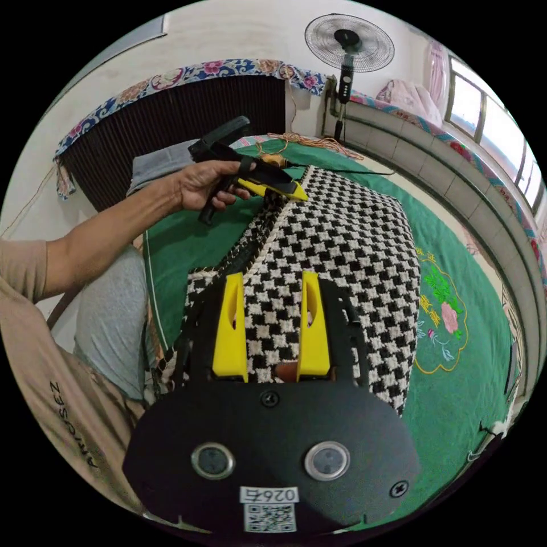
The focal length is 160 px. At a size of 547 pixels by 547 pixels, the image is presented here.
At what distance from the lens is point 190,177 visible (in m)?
0.207

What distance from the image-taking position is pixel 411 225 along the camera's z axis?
347 millimetres

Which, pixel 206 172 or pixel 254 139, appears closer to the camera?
pixel 206 172

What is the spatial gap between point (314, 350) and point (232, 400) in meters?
0.041

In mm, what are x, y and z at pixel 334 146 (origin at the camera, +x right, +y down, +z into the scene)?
(324, -694, 654)

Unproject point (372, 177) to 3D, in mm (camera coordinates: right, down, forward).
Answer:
(367, -369, 463)

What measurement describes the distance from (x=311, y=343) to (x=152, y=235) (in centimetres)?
45.8

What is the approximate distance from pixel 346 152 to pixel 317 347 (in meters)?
0.945

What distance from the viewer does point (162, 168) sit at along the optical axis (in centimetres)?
44.0

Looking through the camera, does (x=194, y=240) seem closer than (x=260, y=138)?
Yes

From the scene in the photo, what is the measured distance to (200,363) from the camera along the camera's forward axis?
0.199 feet

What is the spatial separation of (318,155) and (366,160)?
11.66 inches

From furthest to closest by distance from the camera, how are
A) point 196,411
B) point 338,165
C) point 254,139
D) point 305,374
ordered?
1. point 254,139
2. point 338,165
3. point 305,374
4. point 196,411

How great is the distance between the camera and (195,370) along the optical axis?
2.24 inches

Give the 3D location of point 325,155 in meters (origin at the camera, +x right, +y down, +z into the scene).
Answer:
(0.222, -0.521, 0.556)

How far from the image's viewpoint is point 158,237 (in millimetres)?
336

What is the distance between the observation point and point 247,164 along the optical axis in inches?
8.29

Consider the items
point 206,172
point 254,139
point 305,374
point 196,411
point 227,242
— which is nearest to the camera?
point 196,411

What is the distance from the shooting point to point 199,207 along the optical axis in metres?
0.247

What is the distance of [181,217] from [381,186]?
2.137 ft

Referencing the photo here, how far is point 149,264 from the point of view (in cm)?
29.8

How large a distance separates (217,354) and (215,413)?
0.094 feet

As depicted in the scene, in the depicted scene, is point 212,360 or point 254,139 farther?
point 254,139
